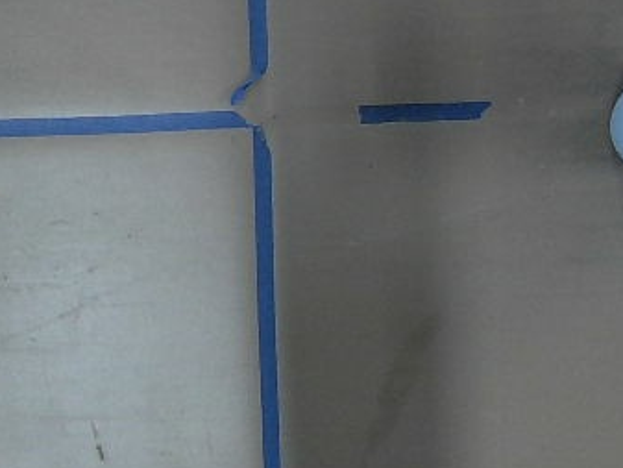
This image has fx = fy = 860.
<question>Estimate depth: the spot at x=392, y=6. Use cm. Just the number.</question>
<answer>47.6</answer>
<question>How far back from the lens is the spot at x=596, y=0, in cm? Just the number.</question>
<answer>48.6</answer>
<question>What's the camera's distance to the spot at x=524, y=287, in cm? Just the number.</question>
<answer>51.2</answer>
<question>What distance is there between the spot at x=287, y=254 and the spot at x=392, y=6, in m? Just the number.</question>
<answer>0.152</answer>
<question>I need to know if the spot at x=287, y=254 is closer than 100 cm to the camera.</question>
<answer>yes</answer>
